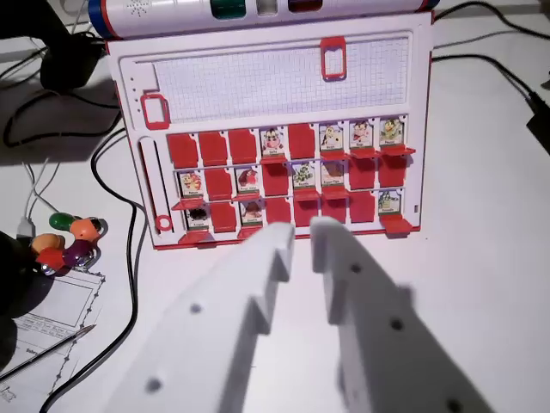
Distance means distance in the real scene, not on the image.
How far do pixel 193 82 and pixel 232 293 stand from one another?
271mm

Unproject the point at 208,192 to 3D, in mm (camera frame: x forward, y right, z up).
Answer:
(324, -74, 3)

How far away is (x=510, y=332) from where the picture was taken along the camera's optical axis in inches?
11.51

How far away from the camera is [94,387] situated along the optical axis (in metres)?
0.29

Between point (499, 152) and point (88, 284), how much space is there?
52.8 cm

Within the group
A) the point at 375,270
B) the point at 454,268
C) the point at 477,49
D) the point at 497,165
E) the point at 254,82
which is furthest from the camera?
the point at 477,49

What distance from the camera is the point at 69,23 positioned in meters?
0.56

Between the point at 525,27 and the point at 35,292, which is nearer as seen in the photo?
the point at 35,292

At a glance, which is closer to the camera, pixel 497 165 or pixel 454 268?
pixel 454 268

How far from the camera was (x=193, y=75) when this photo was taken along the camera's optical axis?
0.29m

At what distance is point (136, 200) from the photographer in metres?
0.39

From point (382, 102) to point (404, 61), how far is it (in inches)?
1.61

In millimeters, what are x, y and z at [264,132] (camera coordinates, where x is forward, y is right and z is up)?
(310, -12, 66)

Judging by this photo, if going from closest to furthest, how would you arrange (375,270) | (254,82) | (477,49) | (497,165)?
(375,270)
(254,82)
(497,165)
(477,49)

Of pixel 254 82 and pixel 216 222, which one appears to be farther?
pixel 216 222

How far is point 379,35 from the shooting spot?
0.914ft

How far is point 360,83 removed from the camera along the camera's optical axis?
292 mm

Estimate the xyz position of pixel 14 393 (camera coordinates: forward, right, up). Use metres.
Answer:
(0.288, -0.263, -0.200)

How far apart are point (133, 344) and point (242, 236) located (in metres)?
0.15

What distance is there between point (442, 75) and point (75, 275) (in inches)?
22.50

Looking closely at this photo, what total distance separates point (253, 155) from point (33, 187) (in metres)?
0.32

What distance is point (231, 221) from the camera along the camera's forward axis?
334 mm

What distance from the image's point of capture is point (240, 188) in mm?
330
